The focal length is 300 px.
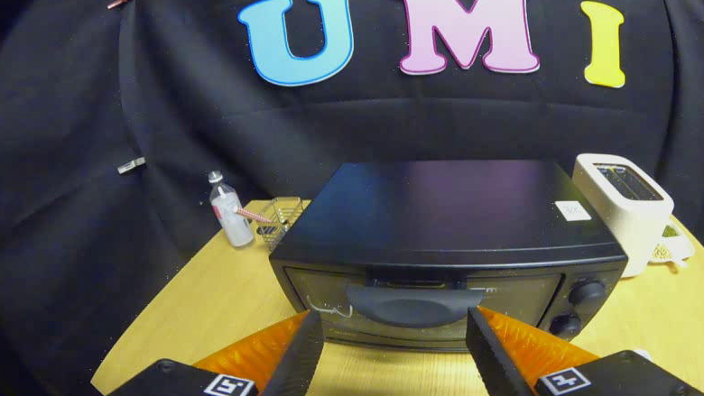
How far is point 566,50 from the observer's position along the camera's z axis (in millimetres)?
556

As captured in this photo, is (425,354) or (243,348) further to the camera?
(425,354)

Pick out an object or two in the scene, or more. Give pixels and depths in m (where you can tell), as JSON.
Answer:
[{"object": "smooth pale wood desk", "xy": [208, 310], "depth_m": 0.408}, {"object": "matt white plastic toaster", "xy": [624, 206]}, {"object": "glossy dark toaster oven", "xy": [448, 220], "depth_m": 0.256}]

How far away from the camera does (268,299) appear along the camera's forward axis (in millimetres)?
425

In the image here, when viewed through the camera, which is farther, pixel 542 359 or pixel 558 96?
pixel 558 96

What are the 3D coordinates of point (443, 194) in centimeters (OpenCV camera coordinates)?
(9.6, -0.4, 30.0)

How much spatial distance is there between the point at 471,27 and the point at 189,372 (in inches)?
33.54

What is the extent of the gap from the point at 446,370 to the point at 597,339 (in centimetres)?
20.4

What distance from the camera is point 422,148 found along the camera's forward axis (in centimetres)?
78.3

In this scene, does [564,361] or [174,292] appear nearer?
[564,361]

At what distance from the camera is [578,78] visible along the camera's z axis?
584 mm

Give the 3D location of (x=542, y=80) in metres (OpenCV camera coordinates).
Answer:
(0.506, -0.370, 0.619)

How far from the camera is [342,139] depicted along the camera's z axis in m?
0.811

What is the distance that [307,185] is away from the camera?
2.928ft

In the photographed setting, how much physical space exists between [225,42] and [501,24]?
0.782m

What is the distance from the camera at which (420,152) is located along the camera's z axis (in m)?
0.791

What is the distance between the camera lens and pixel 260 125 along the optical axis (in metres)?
0.819

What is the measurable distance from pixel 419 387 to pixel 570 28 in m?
0.982
